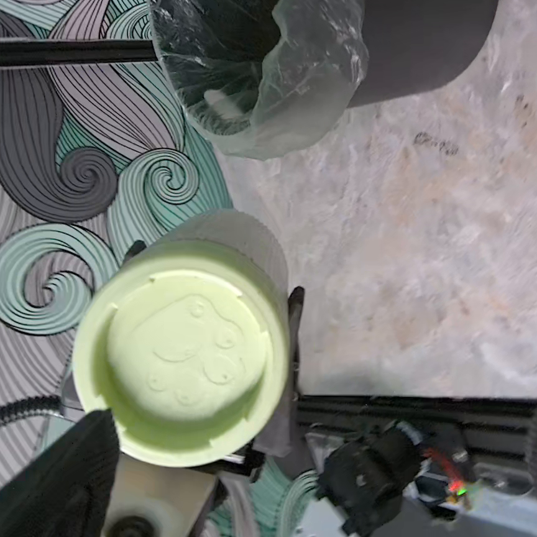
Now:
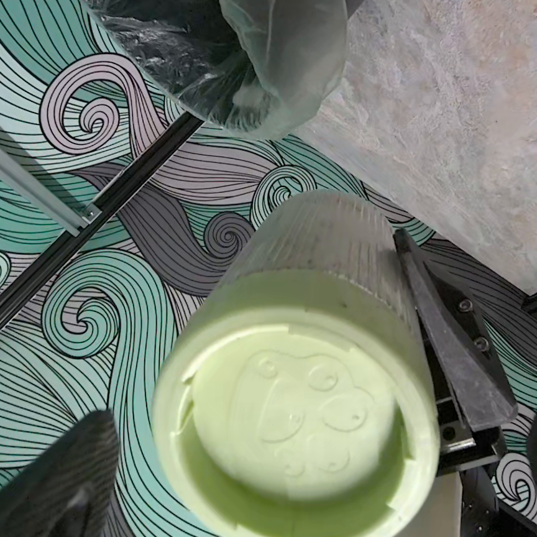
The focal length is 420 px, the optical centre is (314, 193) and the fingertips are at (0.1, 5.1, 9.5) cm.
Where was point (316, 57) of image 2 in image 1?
[299, 131]
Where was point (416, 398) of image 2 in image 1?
[277, 386]
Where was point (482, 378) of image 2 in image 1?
[283, 415]
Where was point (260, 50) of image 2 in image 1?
[269, 101]
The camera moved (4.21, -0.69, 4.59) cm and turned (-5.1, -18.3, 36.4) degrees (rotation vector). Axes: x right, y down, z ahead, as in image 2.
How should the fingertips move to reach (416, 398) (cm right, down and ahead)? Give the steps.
Same point in image 1: (277, 386)
Lens distortion: small, but non-square pixels can throw off triangulation
Estimated depth ≈ 10.6 cm
Right of the camera ≈ 2.6 cm
Down from the camera ≈ 4.8 cm
Offset = (right, down, depth) - fingertips = (2.6, 4.8, 10.6) - (0.1, 5.1, 9.5) = (2.5, -0.3, 1.1) cm
Between the fingers? maybe
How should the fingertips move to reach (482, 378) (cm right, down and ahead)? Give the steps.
Same point in image 1: (283, 415)
Lens distortion: small, but non-square pixels can throw off triangulation
Estimated depth ≈ 16.9 cm
Right of the camera ≈ 6.8 cm
Down from the camera ≈ 7.0 cm
Offset = (right, down, depth) - fingertips = (6.8, 7.0, 16.9) - (0.1, 5.1, 9.5) = (6.7, 1.9, 7.4) cm
Between the fingers? no
